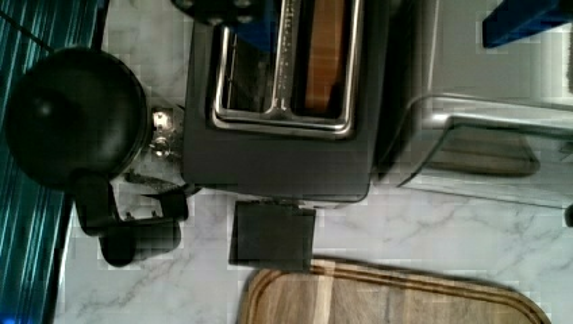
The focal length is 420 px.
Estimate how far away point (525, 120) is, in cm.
24.3
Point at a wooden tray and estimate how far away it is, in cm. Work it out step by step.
Location: (349, 293)
Opposite edges: (245, 292), (514, 292)
Span in the image = 514 - 245 = 269 px
Actual span: about 27.1 cm
Depth = focal length * actual span / span in the image = 420 * 27.1 / 269 = 42.3 cm
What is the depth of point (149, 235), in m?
0.320
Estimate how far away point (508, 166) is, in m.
0.315
